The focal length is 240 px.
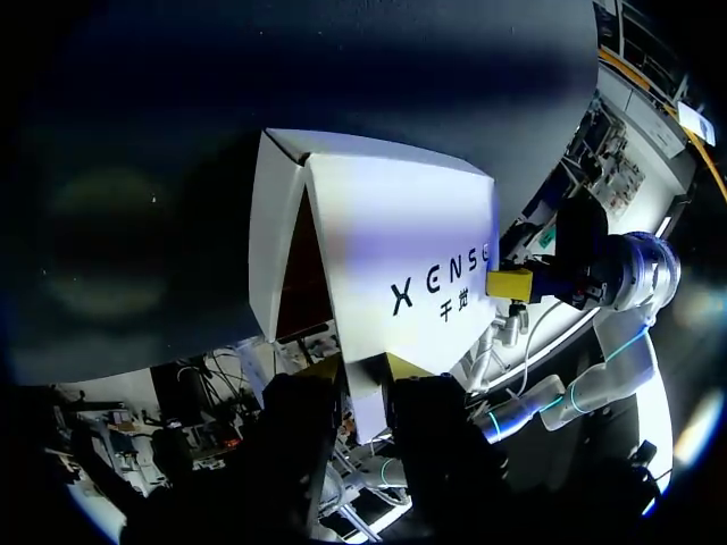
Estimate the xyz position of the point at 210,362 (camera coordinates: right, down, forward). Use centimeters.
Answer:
(-87.5, 54.2, 107.5)

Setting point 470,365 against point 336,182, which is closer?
point 336,182

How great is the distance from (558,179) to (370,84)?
4514 millimetres

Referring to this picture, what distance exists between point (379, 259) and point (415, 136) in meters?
0.114

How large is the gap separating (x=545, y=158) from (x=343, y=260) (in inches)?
21.60

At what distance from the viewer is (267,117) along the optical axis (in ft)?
0.299

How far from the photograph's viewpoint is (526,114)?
0.676ft

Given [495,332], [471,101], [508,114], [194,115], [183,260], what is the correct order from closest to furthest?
[194,115] → [183,260] → [471,101] → [508,114] → [495,332]

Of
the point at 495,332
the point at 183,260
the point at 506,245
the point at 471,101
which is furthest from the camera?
the point at 495,332

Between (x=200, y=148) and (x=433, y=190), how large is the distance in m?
0.117

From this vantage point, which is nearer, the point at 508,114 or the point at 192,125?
the point at 192,125

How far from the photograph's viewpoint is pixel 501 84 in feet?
0.484

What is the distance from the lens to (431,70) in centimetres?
11.2

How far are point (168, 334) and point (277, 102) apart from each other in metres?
0.194

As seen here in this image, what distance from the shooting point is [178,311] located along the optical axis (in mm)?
141

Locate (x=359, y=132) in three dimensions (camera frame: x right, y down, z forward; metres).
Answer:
(-0.004, -0.081, 0.129)

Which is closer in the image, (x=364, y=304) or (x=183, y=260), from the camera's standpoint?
(x=364, y=304)

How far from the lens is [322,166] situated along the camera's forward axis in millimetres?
74

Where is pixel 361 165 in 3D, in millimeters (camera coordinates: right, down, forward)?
(-1, -38, 84)

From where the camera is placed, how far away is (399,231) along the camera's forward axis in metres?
0.102

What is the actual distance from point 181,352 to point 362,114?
0.835 feet

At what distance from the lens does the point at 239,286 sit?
16.6 centimetres

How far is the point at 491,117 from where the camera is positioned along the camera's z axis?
0.180 meters
